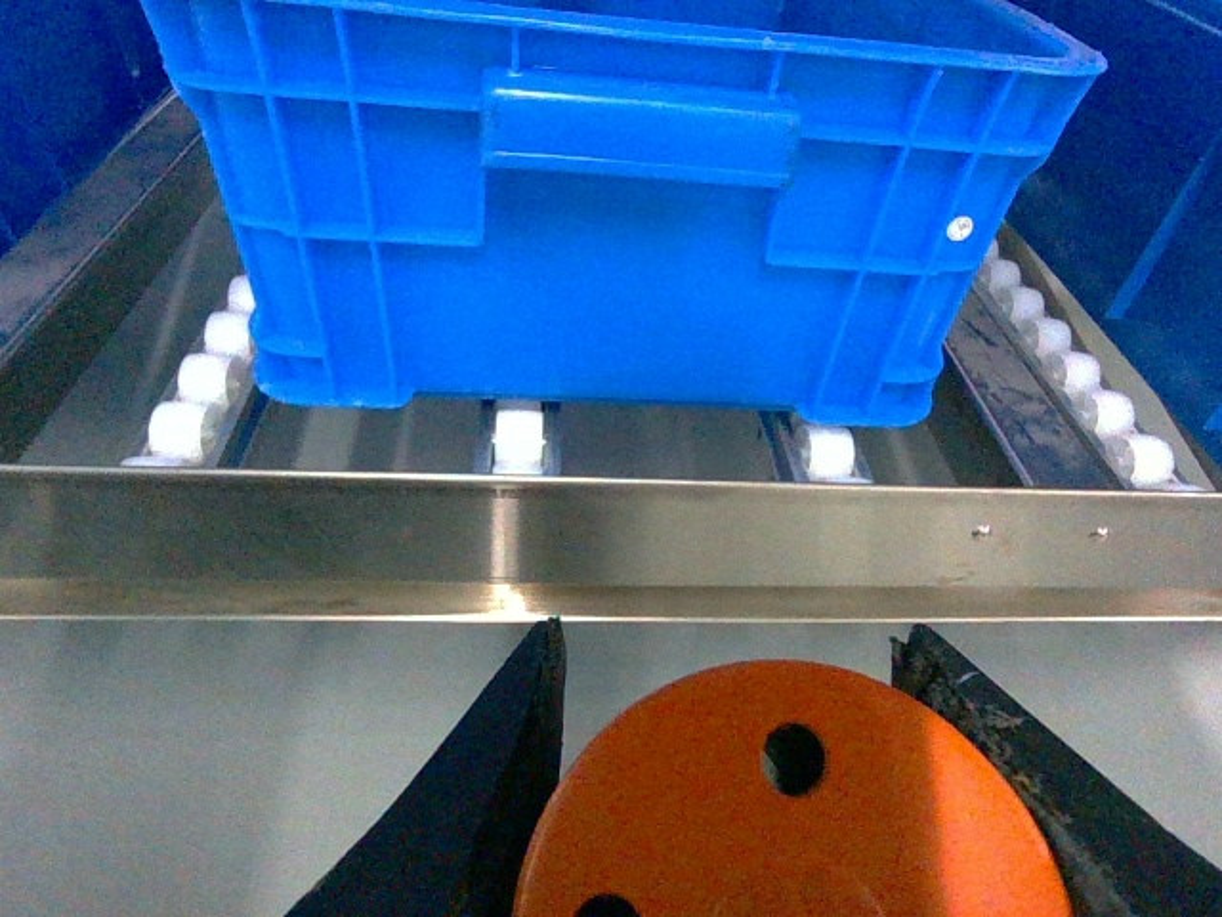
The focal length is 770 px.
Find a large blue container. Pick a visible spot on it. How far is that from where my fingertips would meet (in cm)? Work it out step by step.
Where the fingertips would meet: at (688, 648), depth ≈ 10.1 cm
Large blue container: at (732, 272), depth ≈ 29.1 cm
Ahead = object depth - fingertip depth = 29.1 - 10.1 = 19.0 cm
Right of the fingertips ≈ 3.4 cm
Down from the fingertips ≈ -10.1 cm
Distance = √(ahead² + right² + down²) = √(19.0² + 3.4² + (-10.1)²) = 21.8 cm
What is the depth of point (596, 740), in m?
0.07
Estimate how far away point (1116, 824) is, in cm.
6.8
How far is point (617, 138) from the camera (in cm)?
22.9
